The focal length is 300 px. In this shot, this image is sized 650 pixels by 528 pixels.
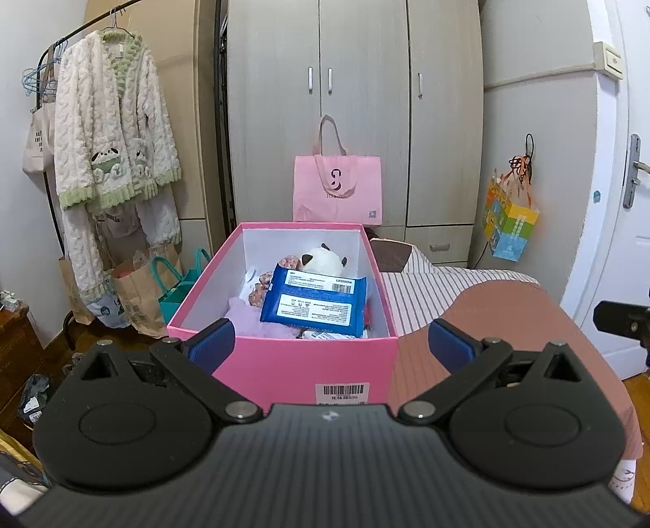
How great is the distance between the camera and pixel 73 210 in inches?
27.31

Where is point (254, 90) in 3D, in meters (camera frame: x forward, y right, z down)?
(0.997, -0.273, -0.596)

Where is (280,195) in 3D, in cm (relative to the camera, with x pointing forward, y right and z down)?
(116.3, -18.7, -21.3)

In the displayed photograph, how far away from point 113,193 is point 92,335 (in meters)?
0.900

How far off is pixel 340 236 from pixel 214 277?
0.219 m

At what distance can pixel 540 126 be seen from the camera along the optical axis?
0.756m

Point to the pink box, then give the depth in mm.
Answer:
(284, 366), 245 mm

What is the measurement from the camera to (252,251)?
512 mm

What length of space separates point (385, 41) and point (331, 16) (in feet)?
0.748

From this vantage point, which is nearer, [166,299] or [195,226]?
[166,299]

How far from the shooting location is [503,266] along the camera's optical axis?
106.1 centimetres

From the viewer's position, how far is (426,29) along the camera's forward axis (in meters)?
0.929

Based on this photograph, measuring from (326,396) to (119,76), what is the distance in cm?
115.0

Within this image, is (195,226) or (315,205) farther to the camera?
(195,226)

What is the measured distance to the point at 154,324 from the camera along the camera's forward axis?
1.063 meters

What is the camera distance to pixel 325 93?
102.2 cm

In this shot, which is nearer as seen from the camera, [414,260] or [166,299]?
[414,260]

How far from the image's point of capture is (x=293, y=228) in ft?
1.626
